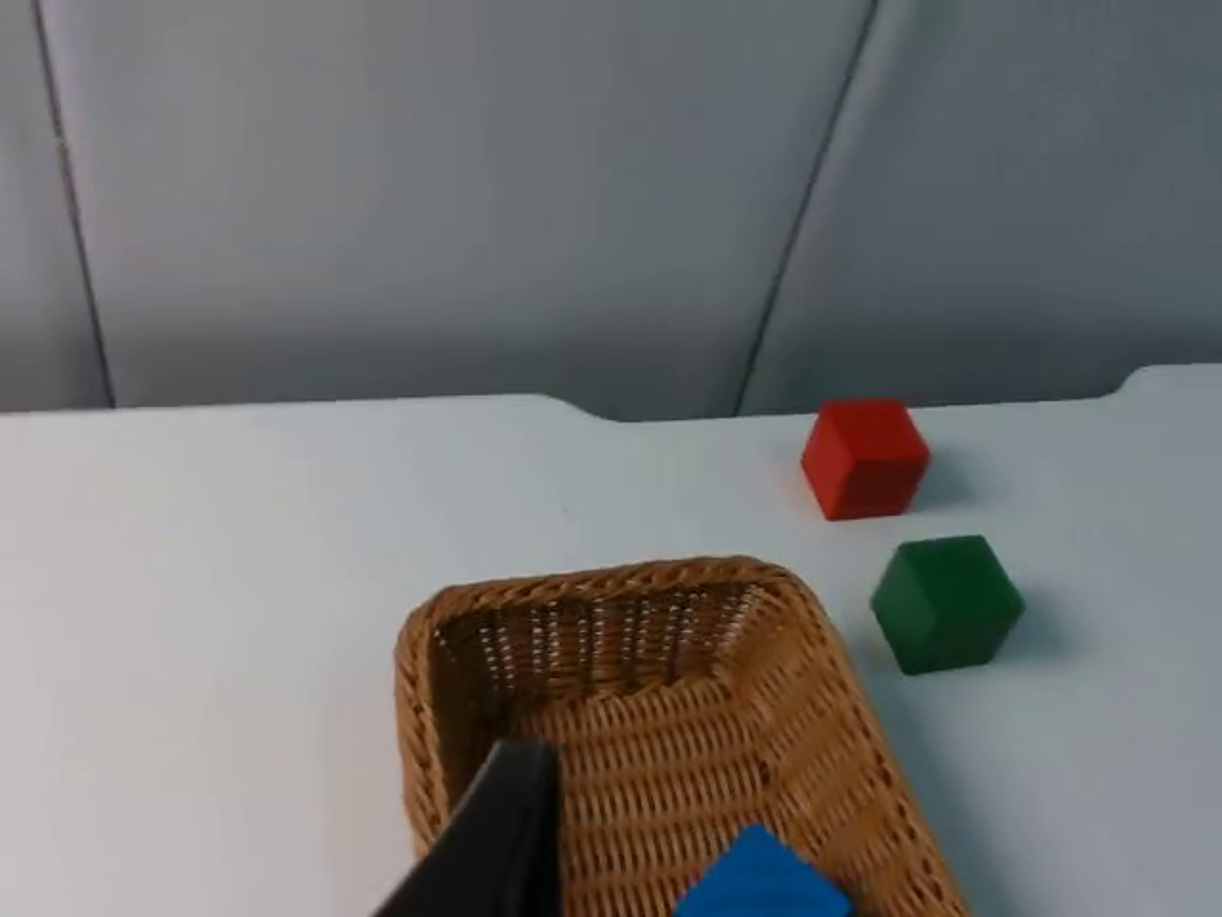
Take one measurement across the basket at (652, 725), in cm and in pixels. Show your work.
Real size ≈ 20.4 cm
Edges: (398, 736), (883, 736)
Apparent size = 883 − 398 = 485 px
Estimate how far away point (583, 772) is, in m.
0.536
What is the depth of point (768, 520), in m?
0.676
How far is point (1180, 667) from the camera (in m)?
0.641
